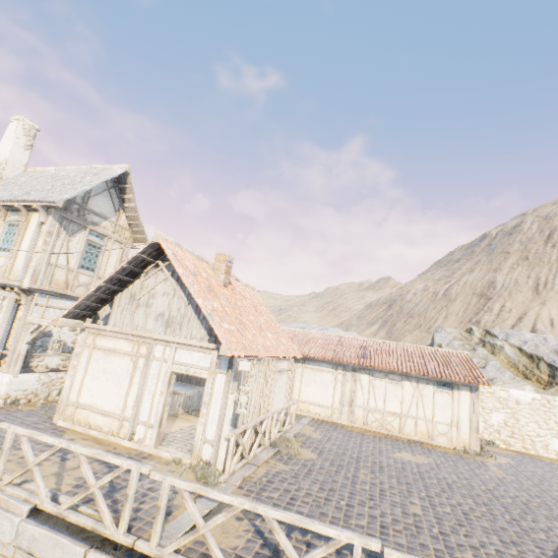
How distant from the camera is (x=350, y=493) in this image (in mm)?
8175

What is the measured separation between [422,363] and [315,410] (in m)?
5.96

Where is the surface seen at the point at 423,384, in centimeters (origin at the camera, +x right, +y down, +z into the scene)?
(702, 510, 1533)

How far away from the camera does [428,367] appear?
15.4 metres

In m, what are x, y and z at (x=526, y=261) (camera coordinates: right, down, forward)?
(43.95, -3.16, 55.49)

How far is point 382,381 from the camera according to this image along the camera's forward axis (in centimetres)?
1589

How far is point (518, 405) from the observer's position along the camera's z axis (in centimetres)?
1660

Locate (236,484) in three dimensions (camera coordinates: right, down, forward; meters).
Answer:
(-1.00, 4.85, 7.57)

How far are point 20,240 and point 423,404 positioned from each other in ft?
60.4

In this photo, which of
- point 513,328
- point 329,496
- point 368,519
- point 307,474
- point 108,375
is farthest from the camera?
point 513,328

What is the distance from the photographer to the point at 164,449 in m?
8.82

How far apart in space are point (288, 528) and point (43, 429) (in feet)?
25.1

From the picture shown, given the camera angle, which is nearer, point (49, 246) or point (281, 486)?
point (281, 486)

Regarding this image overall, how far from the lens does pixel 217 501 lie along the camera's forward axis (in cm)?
669

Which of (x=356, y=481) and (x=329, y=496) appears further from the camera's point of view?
(x=356, y=481)

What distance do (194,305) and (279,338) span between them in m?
5.20

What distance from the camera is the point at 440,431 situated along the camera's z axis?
14691 millimetres

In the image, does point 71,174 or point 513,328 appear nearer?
point 71,174

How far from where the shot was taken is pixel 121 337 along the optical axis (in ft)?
32.6

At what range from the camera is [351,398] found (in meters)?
16.1

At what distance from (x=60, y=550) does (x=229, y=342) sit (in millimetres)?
4572

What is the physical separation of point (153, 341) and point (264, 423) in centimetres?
431

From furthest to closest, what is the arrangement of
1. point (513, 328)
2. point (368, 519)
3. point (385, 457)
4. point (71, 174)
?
point (513, 328), point (71, 174), point (385, 457), point (368, 519)
